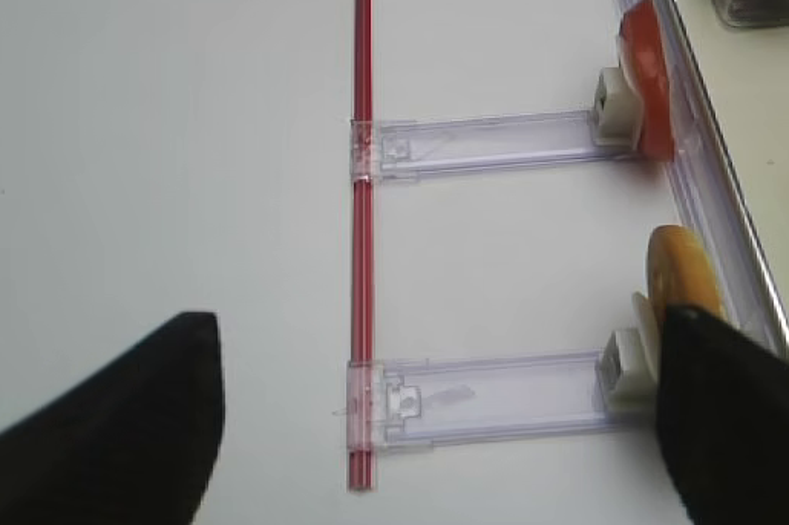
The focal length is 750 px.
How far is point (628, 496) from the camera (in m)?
0.307
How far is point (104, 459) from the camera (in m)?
0.082
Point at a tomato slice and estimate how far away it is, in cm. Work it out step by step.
Position in the image: (642, 54)
Edges: (634, 7), (659, 159)
Span in the image = √((659 − 634)² + (159 − 7)²) = 154 px
Actual span ≈ 7.9 cm
Distance from the camera = focal length × actual span ÷ span in the image = 750 × 7.9 ÷ 154 = 38.5 cm
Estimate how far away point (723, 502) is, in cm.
9.7
